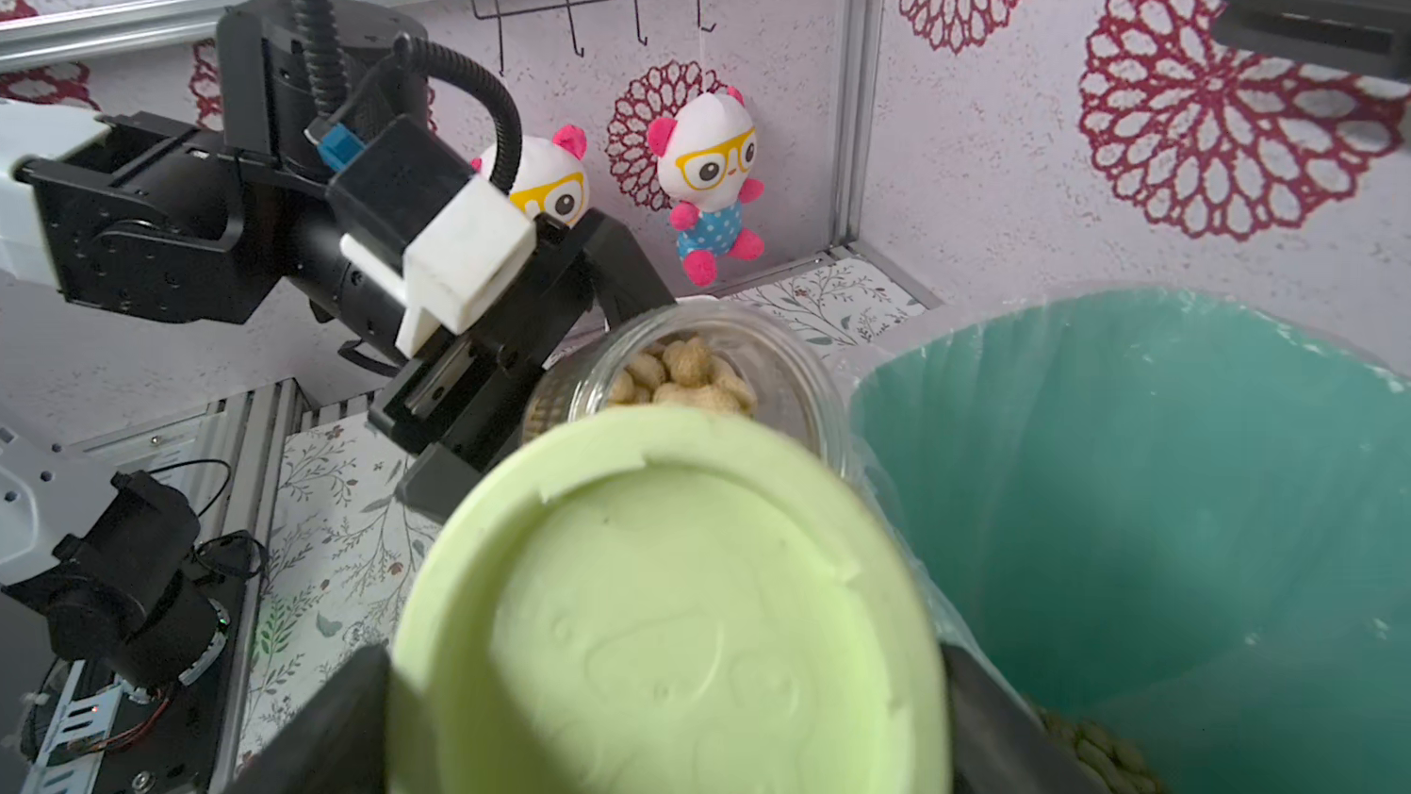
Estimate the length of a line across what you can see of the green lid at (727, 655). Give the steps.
True size: about 7.1 cm
Endpoints: (392, 655), (939, 655)
Size in the image = 939 - 392 = 547 px
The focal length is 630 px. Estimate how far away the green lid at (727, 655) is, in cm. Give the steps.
Distance = focal length * true size / size in the image = 630 * 7.1 / 547 = 8.2 cm
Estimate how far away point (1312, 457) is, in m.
0.262
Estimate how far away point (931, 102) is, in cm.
70.3
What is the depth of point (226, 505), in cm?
60.1
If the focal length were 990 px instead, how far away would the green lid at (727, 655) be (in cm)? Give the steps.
Distance = focal length * true size / size in the image = 990 * 7.1 / 547 = 12.9 cm
